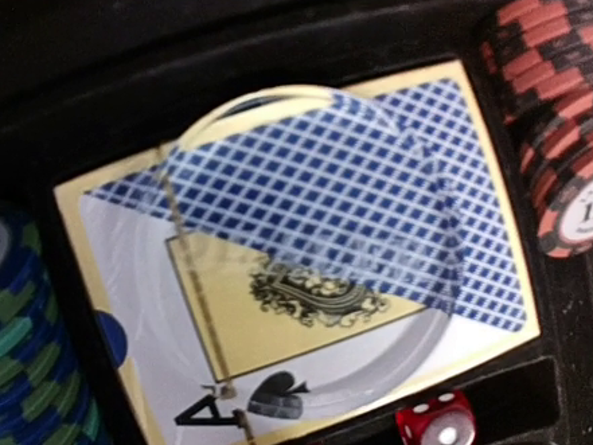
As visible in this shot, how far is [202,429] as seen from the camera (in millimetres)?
85

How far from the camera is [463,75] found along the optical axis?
93mm

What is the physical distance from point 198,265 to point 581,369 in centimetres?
11.6

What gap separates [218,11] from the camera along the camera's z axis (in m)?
0.074

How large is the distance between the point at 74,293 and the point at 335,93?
0.065m

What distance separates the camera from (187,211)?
81 millimetres

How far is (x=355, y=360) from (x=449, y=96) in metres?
0.058

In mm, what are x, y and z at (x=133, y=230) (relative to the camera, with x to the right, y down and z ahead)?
(-31, 1, 83)

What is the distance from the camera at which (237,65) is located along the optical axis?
7.8 centimetres

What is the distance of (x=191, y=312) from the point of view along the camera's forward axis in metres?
0.082

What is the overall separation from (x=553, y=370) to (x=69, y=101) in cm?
11.9

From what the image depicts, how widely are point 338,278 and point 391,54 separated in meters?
0.047

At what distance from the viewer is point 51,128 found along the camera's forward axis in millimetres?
74

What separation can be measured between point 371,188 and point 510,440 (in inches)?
2.91

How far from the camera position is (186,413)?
84 mm

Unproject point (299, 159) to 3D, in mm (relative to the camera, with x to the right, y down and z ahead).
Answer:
(1, -12, 84)

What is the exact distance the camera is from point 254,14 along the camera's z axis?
0.076 meters

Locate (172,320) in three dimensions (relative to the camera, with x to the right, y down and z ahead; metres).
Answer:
(-0.023, 0.018, 0.081)
